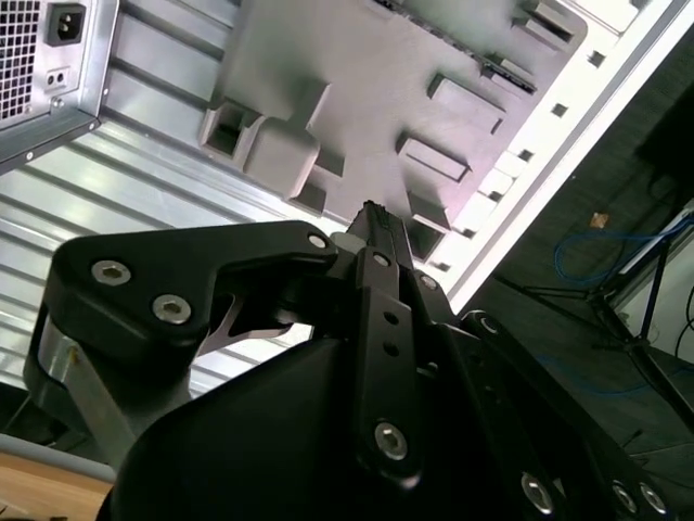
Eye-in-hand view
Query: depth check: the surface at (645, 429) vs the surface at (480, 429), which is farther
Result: The surface at (645, 429).
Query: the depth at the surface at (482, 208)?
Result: Approximately 36.6 centimetres.
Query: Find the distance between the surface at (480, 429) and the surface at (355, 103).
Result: Approximately 28.3 centimetres.
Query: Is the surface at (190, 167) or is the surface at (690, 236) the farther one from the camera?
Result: The surface at (690, 236).
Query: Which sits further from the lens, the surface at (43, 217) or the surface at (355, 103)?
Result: The surface at (43, 217).
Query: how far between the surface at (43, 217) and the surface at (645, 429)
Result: Approximately 220.0 centimetres.
